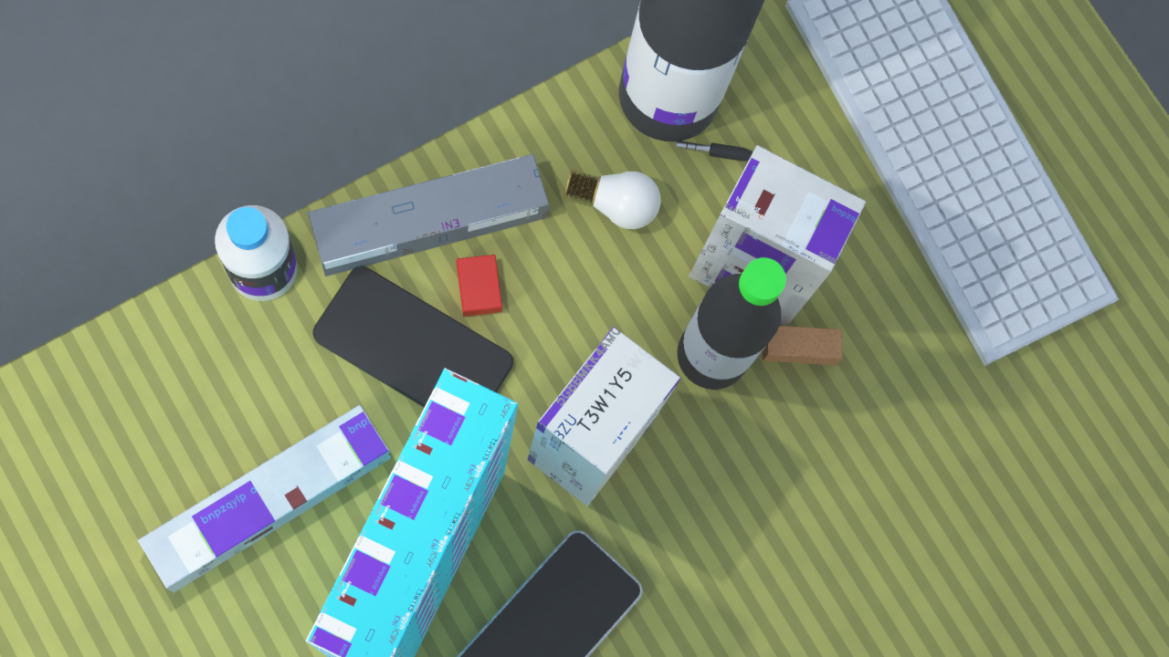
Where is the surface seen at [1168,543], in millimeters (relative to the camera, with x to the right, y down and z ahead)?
(480, 177, 1359)

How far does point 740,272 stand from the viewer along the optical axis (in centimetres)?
131.0

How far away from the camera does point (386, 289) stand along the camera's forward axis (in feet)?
4.430

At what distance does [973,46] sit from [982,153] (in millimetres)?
101

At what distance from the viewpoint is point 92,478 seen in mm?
1303

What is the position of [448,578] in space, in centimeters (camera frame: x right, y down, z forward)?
(-10.1, 18.7, 123.6)

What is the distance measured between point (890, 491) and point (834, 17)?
0.412 m

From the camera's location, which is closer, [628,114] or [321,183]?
[628,114]

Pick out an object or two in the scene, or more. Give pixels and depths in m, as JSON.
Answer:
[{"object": "bulb", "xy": [618, 196], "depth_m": 1.348}, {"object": "box", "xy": [264, 499], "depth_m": 1.272}]

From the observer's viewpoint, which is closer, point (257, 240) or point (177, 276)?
point (257, 240)

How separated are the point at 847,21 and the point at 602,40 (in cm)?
78.7

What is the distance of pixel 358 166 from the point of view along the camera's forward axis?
211.4 cm

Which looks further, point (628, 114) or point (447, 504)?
point (628, 114)

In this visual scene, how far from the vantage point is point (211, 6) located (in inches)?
84.69

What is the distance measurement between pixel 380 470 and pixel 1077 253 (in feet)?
2.002

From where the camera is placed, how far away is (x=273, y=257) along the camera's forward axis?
1.270 meters

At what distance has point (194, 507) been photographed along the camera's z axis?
1266mm

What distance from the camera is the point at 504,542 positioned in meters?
1.316
